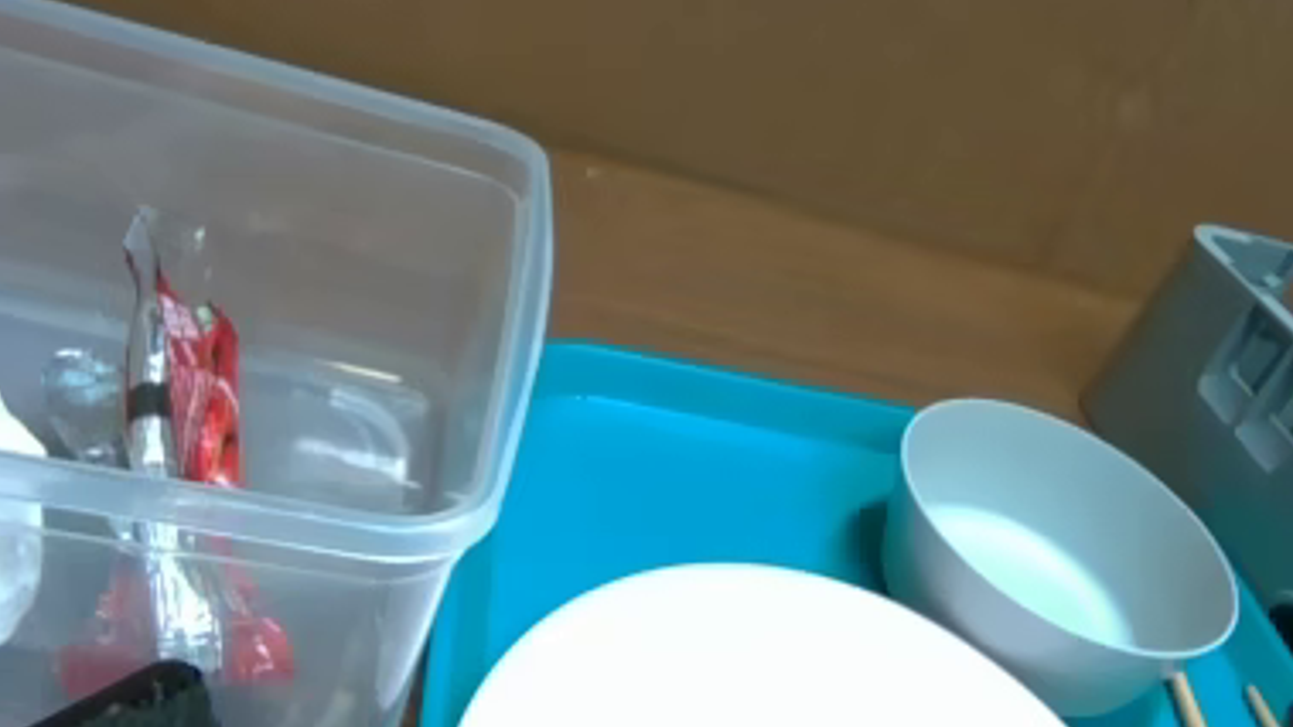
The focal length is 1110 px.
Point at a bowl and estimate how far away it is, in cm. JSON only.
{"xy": [1049, 554], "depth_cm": 41.1}
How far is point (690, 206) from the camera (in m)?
0.59
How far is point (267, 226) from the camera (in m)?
0.33
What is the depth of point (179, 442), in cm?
26.7
